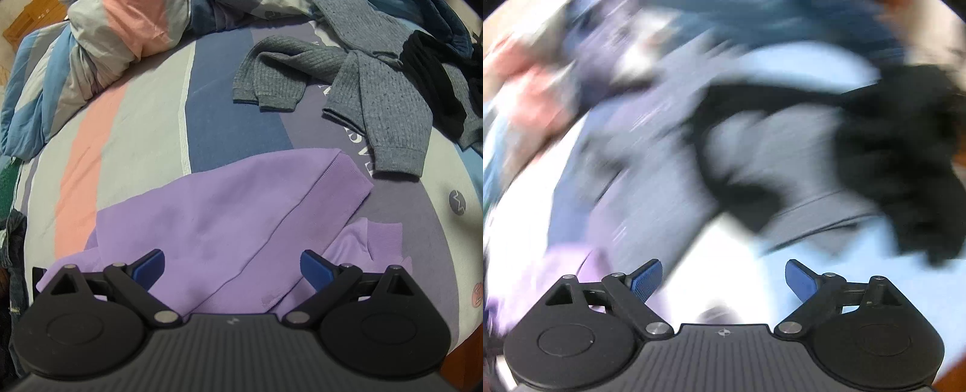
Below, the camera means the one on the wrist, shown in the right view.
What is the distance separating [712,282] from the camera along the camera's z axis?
25.7 centimetres

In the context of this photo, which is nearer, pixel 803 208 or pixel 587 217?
pixel 803 208

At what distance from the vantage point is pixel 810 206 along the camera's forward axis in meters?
0.248

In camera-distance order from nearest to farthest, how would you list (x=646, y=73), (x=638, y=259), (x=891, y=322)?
(x=891, y=322), (x=638, y=259), (x=646, y=73)

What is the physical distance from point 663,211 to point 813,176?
8.16 inches

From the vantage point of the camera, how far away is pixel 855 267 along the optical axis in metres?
0.223

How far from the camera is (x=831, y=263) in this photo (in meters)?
0.232

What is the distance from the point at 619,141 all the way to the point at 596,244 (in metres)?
0.220

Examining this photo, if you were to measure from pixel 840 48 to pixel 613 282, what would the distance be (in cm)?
60.7

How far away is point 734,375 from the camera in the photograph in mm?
40

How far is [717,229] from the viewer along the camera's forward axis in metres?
0.281

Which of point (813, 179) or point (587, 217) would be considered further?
point (587, 217)

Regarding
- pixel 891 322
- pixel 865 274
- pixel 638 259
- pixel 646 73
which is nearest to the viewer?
pixel 891 322

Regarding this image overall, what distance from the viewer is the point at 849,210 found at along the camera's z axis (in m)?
0.231

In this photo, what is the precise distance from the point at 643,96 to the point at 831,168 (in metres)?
0.462

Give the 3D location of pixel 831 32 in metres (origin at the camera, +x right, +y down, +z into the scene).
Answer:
(0.238, -0.404, 0.342)

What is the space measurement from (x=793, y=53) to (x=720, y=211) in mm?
388

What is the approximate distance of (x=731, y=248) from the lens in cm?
26.7

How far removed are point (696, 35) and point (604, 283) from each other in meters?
0.494

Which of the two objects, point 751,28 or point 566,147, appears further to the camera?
point 566,147

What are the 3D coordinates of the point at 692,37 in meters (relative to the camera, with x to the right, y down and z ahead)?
(-0.073, -0.367, 0.368)

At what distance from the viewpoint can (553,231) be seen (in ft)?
1.209

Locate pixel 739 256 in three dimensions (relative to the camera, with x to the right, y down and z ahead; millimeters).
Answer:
(15, 55, 262)
